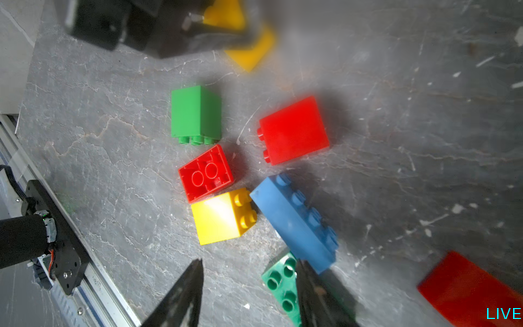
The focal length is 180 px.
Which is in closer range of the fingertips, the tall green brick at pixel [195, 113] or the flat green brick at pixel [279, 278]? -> the flat green brick
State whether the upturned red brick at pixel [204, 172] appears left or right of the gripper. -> left
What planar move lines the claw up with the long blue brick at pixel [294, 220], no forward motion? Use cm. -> right by 2.7 cm, then up by 0.5 cm
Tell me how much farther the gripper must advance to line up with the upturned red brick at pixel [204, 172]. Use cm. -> 7.8 cm
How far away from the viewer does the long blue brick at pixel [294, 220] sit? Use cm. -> 11.8 cm
